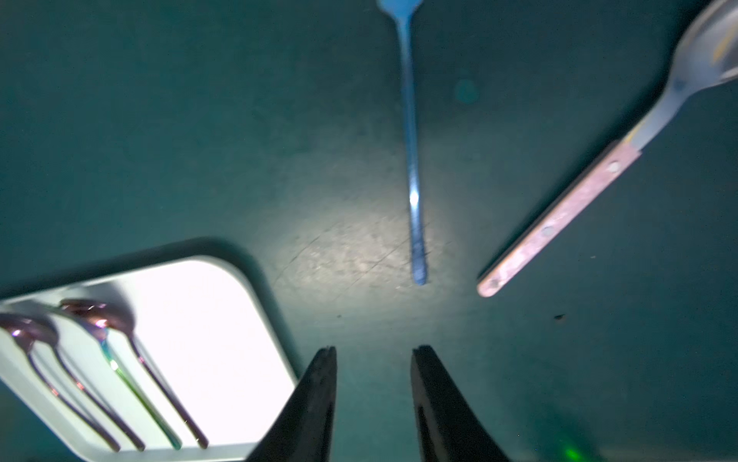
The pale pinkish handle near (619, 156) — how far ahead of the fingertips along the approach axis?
8.2 cm
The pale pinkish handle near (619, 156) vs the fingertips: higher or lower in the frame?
higher
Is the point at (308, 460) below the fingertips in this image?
yes
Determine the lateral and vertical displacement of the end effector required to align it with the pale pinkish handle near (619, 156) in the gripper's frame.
13.3 cm right and 5.6 cm up
